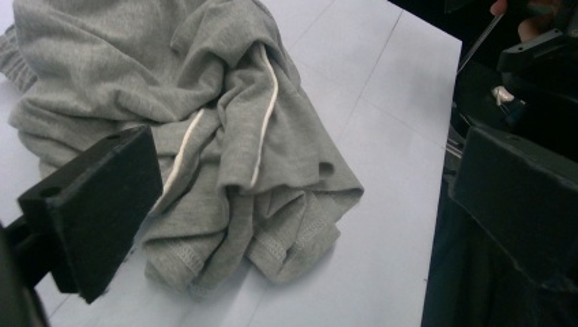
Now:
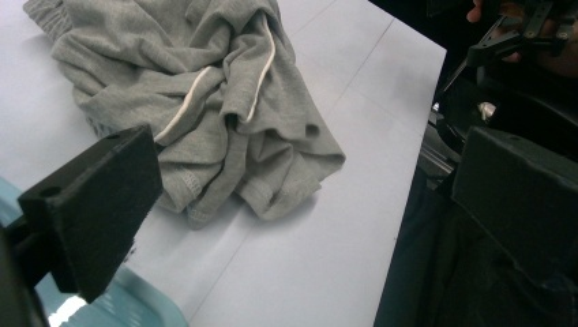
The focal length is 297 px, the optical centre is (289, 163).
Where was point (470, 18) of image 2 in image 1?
[495, 11]
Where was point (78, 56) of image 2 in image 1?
[40, 124]
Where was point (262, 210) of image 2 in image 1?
[275, 274]
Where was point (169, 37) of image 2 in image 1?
[154, 74]
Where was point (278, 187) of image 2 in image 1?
[292, 242]
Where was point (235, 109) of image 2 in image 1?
[235, 179]
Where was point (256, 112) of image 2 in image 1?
[261, 168]
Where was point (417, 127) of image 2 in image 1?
[438, 137]
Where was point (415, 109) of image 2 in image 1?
[434, 116]
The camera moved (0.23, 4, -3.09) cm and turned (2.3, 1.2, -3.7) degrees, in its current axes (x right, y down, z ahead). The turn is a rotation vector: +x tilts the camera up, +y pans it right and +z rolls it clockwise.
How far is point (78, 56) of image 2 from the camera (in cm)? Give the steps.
Match in image 1: (40, 124)
Lens distortion: small
With the camera's turn undone = (40, 124) rotated by (-2.3, -1.2, 3.7) degrees = (33, 119)
Parallax in y = 119 − 56 = 63 px
Pixels from centre = 119 − 163 = -44 px
Depth = (focal length × move down − pixels from centre × move ahead) / parallax = (297 × 4 − (-44) × (-3.09)) / 63 = (1188 − 135.96) / 63 = 1052.04 / 63 = 16.7 cm
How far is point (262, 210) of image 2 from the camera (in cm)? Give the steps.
Match in image 1: (275, 274)
Lens distortion: small
With the camera's turn undone = (275, 274) rotated by (-2.3, -1.2, 3.7) degrees = (261, 287)
Parallax in y = 287 − 210 = 77 px
Pixels from centre = 287 − 163 = 124 px
Depth = (focal length × move down − pixels from centre × move ahead) / parallax = (297 × 4 − 124 × (-3.09)) / 77 = (1188 − (-383.16)) / 77 = 1571.16 / 77 = 20.4 cm
